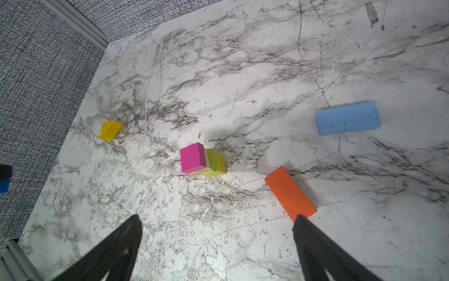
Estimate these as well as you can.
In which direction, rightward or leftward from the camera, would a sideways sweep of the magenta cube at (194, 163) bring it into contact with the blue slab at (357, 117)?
rightward
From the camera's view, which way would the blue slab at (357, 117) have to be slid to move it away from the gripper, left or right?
right
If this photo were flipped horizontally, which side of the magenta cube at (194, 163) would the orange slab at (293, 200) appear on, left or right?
left
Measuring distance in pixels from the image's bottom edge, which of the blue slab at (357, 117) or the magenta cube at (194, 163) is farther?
the blue slab
